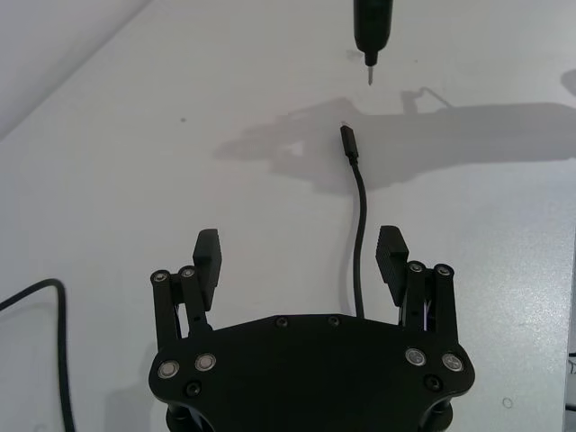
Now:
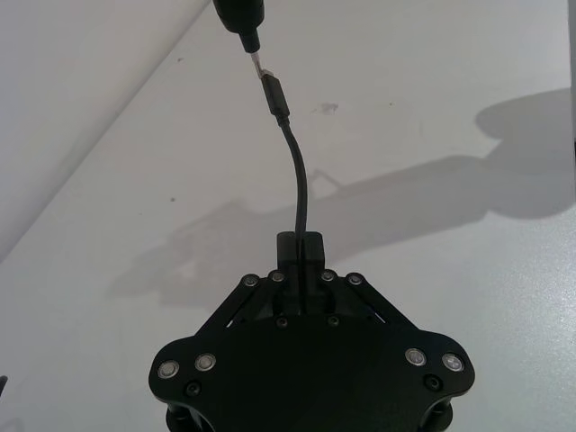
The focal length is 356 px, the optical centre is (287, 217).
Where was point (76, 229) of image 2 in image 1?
[76, 136]
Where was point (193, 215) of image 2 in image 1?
[208, 138]
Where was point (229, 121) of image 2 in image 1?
[251, 52]
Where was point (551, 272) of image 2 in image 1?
[555, 231]
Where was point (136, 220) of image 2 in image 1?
[145, 135]
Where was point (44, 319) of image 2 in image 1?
[38, 219]
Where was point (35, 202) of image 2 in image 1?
[31, 101]
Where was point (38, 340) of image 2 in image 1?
[31, 239]
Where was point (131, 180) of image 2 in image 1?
[141, 95]
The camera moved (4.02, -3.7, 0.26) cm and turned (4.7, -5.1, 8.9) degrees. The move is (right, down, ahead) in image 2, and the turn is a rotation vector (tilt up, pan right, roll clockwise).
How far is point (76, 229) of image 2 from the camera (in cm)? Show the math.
Same point in image 1: (76, 136)
Lens distortion: small
Without the rotation = (76, 136) rotated by (-4.7, 5.1, -8.9) degrees = (112, 198)
Shift in x = 112 - 76 = 36 px
Pixels from centre = 112 - 287 = -175 px
Depth = (focal length * move right - pixels from centre * move ahead) / shift = (356 * 4.02 - (-175) * 0.26) / 36 = (1431.12 - (-45.5)) / 36 = 1476.62 / 36 = 41.0 cm
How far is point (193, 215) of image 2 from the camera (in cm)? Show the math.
Same point in image 1: (208, 138)
Lens distortion: small
Without the rotation = (208, 138) rotated by (-4.7, 5.1, -8.9) degrees = (233, 179)
Shift in x = 233 - 193 = 40 px
Pixels from centre = 233 - 287 = -54 px
Depth = (focal length * move right - pixels from centre * move ahead) / shift = (356 * 4.02 - (-54) * 0.26) / 40 = (1431.12 - (-14.04)) / 40 = 1445.16 / 40 = 36.1 cm
